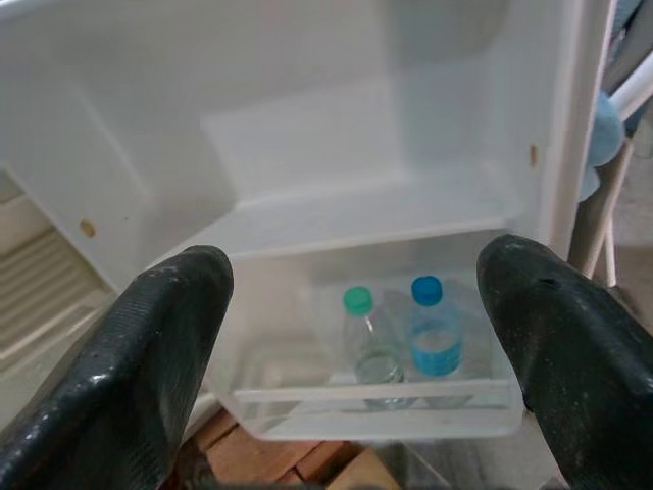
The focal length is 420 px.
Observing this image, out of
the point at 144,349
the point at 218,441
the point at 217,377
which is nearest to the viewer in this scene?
the point at 144,349

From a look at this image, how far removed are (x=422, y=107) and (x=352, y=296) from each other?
204 millimetres

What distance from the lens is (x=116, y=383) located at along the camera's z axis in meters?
0.056

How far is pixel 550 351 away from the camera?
7.2cm

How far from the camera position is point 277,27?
277 mm

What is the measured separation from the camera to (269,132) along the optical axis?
13.13 inches

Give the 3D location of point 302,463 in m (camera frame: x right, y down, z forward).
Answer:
(-0.044, 0.371, 0.704)

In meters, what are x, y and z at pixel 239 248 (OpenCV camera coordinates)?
(-0.074, 0.003, 0.346)

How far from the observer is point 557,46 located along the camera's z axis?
19.5cm

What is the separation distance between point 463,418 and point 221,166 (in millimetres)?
378

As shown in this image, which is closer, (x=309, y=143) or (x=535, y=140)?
(x=535, y=140)

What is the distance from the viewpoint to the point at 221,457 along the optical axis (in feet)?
2.244

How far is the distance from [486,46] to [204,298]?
25.6 cm

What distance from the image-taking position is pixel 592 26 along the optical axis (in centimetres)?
18.8

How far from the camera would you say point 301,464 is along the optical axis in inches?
27.71

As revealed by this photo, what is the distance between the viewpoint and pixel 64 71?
0.303m

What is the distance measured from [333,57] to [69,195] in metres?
0.226

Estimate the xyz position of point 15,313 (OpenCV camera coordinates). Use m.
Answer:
(-0.439, 0.097, 0.585)

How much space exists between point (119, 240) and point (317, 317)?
0.245m

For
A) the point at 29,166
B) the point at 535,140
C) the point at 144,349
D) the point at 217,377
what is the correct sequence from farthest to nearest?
the point at 217,377
the point at 29,166
the point at 535,140
the point at 144,349

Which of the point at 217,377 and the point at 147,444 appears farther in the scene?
the point at 217,377

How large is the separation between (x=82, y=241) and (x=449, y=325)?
345 millimetres
